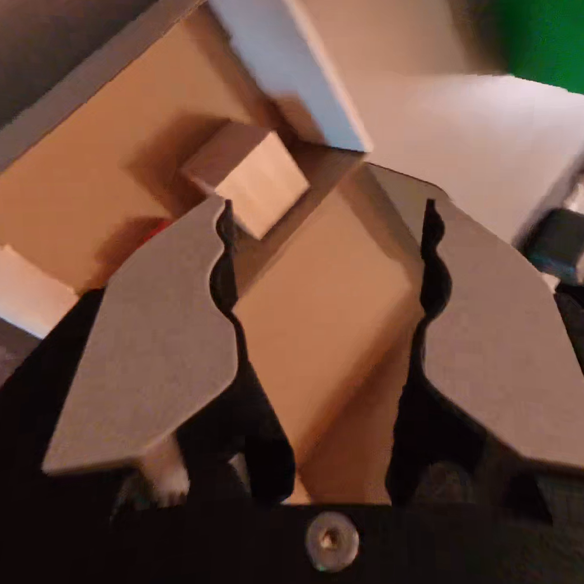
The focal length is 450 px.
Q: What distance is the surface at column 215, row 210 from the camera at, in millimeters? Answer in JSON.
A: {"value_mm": 117}
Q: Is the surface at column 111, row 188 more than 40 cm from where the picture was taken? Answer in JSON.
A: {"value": false}
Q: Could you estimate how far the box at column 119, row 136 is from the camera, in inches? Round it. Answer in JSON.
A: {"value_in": 8}
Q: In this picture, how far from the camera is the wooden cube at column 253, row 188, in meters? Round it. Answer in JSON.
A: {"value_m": 0.21}
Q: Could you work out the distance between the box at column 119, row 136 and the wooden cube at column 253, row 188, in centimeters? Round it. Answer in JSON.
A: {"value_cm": 6}
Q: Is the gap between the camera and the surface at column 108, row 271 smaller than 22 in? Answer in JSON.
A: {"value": true}
